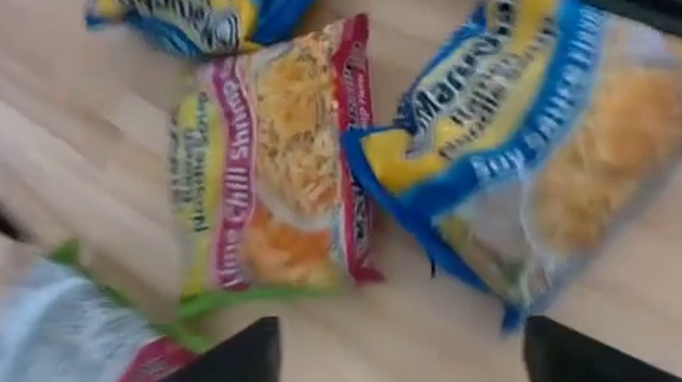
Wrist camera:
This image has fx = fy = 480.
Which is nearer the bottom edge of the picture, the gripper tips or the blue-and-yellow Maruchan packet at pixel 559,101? the gripper tips
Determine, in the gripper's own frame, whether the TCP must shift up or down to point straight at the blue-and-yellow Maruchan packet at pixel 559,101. up
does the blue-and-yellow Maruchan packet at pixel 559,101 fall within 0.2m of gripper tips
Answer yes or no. yes
